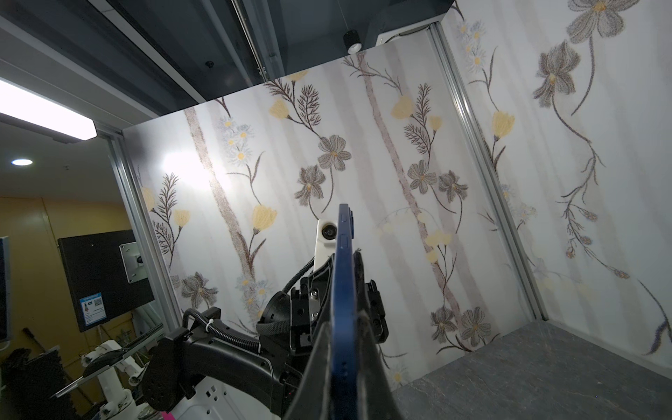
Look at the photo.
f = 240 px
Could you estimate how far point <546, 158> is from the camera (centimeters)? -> Roughly 59.7 cm
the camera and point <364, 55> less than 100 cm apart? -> Yes
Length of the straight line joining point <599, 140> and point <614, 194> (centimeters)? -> Roughly 10.8 cm
